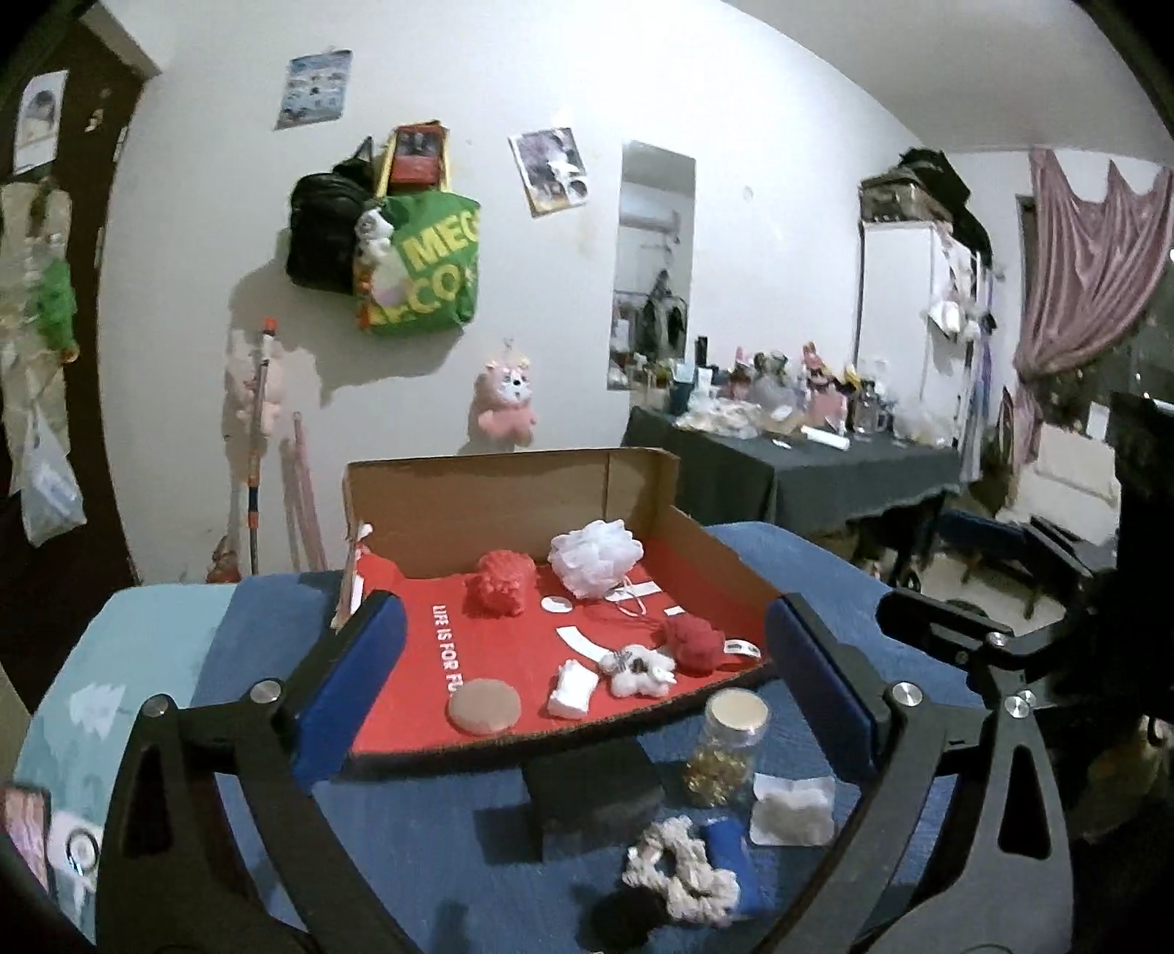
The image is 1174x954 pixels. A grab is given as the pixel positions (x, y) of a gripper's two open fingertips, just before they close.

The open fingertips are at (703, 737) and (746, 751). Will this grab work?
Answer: No

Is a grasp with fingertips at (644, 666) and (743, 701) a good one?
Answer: No

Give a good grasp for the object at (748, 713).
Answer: [[681, 728], [769, 758]]

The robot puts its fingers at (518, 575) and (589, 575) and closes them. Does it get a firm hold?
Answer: No

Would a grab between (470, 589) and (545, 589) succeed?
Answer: Yes

